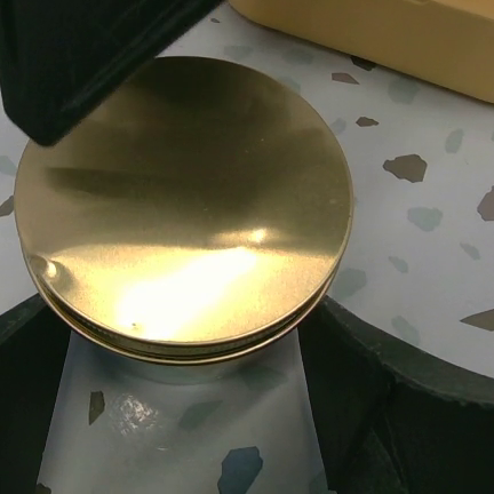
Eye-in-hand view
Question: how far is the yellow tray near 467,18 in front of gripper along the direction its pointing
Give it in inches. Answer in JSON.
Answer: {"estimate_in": 4.0}

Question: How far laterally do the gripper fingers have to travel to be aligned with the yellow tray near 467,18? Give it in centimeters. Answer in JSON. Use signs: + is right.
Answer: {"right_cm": 11.5}

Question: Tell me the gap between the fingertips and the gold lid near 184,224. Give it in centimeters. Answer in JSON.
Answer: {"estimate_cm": 5.2}

